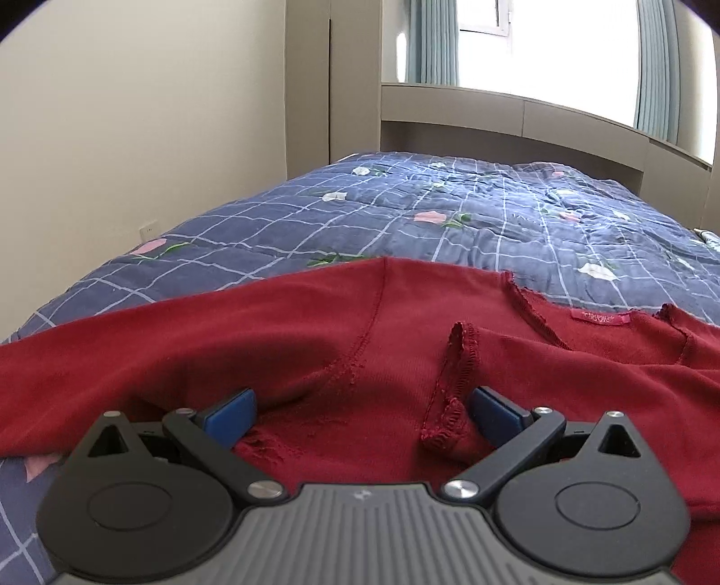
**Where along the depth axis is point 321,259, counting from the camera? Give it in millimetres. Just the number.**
296

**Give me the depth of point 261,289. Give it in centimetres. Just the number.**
22.2

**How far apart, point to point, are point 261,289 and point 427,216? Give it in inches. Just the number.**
10.7

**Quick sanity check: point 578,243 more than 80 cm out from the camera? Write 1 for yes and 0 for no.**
0

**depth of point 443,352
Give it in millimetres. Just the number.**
173

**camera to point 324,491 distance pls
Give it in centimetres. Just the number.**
6.0

